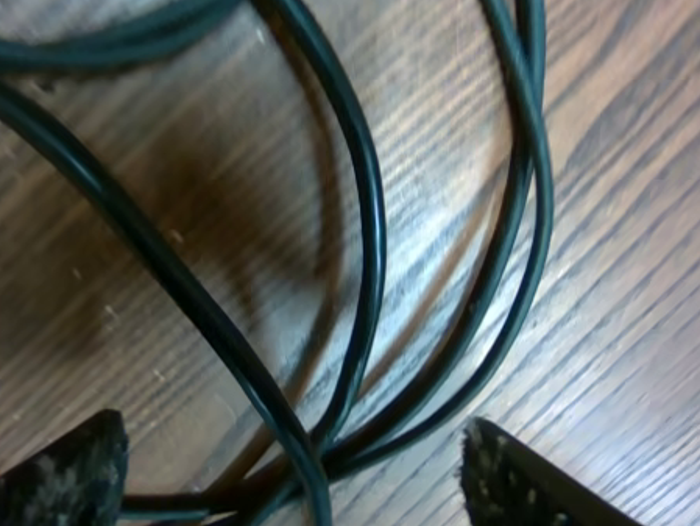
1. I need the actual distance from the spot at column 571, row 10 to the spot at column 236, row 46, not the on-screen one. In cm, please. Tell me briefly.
Roughly 6.9 centimetres in a straight line.
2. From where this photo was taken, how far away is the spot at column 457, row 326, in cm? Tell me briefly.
Somewhere near 12.9 centimetres.
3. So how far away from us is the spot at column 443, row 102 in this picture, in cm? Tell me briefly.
Roughly 10.8 centimetres.
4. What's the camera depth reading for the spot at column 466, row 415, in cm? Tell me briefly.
Roughly 14.0 centimetres from the viewpoint.
